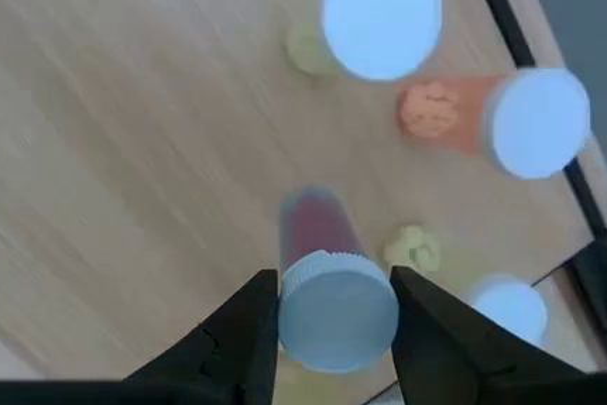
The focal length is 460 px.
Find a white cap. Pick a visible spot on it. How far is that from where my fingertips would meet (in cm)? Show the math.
Where the fingertips would meet: pixel (329, 289), depth ≈ 10.9 cm
White cap: pixel (338, 298), depth ≈ 9.2 cm
Forward = object depth - fingertip depth = 9.2 - 10.9 = -1.7 cm
Right of the fingertips ≈ 0.0 cm
Down from the fingertips ≈ -0.1 cm
Distance = √(forward² + right² + down²) = √((-1.7)² + 0.0² + (-0.1)²) = 1.7 cm
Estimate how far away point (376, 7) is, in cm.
9.3
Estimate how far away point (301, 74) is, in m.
0.155
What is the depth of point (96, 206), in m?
0.154
